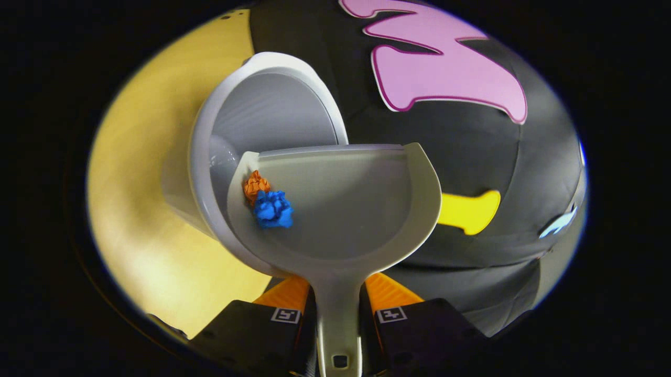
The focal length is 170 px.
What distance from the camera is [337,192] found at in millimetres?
166

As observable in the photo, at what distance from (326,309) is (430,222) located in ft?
0.359

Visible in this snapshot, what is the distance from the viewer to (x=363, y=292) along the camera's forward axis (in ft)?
0.302

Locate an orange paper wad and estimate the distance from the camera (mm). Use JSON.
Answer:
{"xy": [255, 184], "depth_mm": 156}

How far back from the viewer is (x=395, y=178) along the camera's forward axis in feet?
0.542

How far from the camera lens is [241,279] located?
33.8 centimetres

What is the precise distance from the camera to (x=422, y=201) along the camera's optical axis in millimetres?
148

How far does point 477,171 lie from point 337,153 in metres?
0.223

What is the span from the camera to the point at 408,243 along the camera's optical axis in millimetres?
126

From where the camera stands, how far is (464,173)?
0.207m

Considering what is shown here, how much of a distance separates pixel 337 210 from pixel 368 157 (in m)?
0.070

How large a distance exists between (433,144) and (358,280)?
0.724ft

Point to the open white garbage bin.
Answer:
(261, 114)

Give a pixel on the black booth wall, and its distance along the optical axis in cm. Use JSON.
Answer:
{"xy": [445, 156], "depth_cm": 20.7}

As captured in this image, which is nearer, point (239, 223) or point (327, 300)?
point (327, 300)

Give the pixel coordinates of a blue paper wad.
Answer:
(272, 209)

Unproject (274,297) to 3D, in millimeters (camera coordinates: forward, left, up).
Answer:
(84, 40, -78)

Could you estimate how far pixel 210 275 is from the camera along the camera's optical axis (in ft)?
0.818

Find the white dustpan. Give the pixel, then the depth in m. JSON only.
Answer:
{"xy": [346, 209], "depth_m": 0.162}

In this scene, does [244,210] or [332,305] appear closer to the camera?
[332,305]

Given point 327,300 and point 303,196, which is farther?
point 303,196

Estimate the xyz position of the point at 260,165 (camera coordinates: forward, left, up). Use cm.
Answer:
(17.1, 8.5, 3.4)
